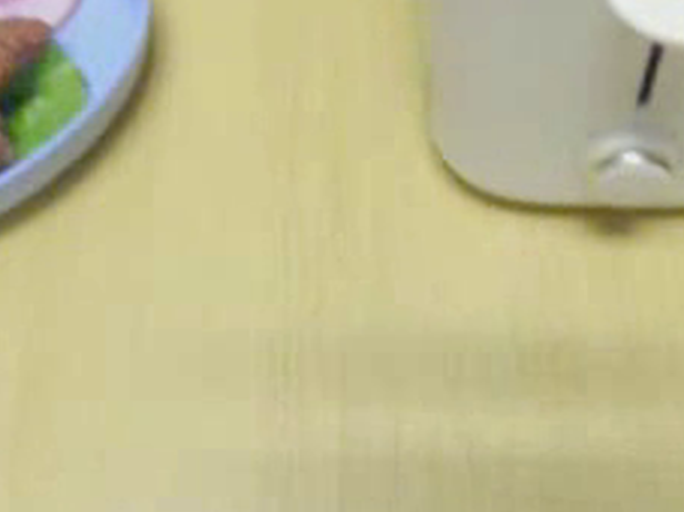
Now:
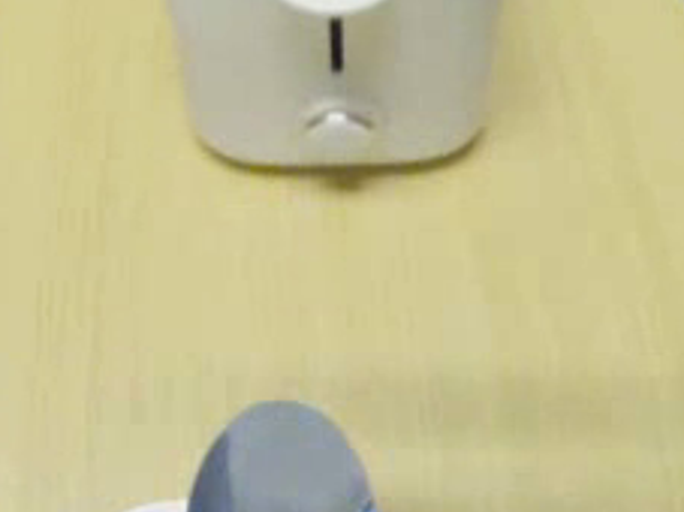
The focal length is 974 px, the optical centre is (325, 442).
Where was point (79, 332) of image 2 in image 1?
[326, 386]
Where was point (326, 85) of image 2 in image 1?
[625, 120]
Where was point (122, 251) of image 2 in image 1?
[366, 291]
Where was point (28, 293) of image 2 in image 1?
[260, 338]
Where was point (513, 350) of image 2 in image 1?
out of view
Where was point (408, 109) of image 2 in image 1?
out of view
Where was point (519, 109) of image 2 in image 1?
out of view
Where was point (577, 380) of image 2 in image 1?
out of view
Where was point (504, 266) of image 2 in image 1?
out of view
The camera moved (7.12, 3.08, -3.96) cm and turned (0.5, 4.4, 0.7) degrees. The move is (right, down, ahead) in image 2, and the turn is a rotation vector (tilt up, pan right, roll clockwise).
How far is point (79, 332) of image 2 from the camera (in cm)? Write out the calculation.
In image 1: (326, 386)
Lens distortion: too large to triangulate
Estimated depth ≈ 37.4 cm
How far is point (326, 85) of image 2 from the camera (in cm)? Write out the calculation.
In image 1: (625, 120)
Lens distortion: too large to triangulate
Estimated depth ≈ 33.0 cm
